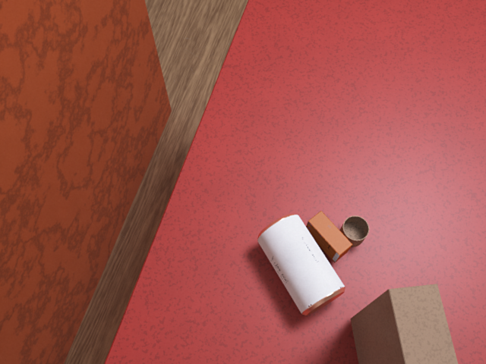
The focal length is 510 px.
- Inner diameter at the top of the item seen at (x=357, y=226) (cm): 3.4
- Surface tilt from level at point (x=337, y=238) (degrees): 0
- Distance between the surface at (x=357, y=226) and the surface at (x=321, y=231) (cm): 6.9
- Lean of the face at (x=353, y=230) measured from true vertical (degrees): 90
